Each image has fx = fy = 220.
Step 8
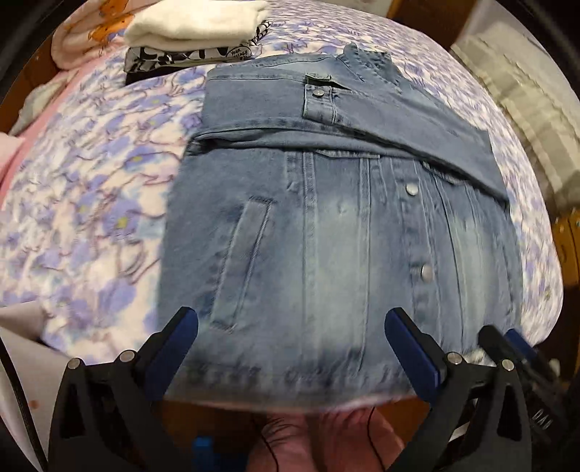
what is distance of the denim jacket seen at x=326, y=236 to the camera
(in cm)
22.1 centimeters

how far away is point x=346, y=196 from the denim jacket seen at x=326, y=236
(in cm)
5.6 centimeters

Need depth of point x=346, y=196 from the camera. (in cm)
23.9 centimeters

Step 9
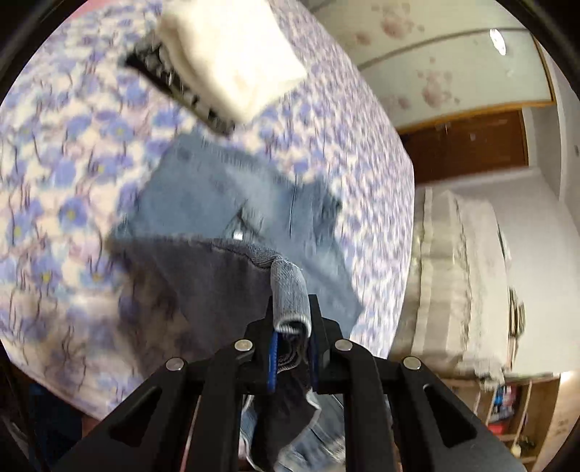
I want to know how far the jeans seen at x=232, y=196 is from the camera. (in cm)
37.8 centimeters

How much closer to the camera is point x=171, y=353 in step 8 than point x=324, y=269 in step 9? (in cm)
45.5 centimeters

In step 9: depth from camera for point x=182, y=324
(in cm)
29.4 centimeters

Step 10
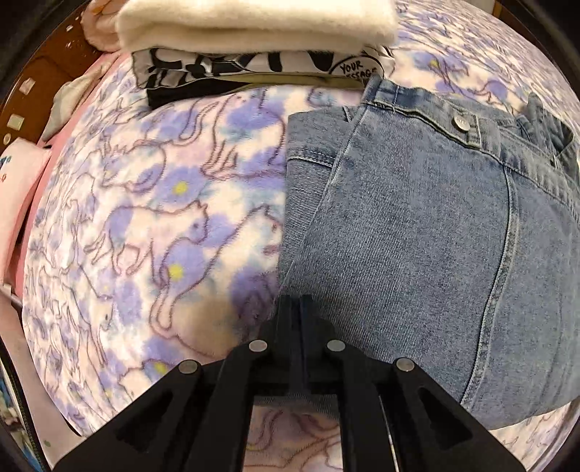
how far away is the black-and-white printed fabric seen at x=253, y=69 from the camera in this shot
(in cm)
15.5 centimeters

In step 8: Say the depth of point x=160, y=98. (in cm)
27.4 centimeters

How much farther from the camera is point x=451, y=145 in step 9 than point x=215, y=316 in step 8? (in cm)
187.3 centimeters

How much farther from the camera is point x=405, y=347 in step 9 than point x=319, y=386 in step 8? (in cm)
94.4 centimeters

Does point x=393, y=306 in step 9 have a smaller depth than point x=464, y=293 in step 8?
nope

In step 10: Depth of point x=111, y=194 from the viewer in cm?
17.1 centimeters

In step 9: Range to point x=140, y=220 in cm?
26.2 centimeters

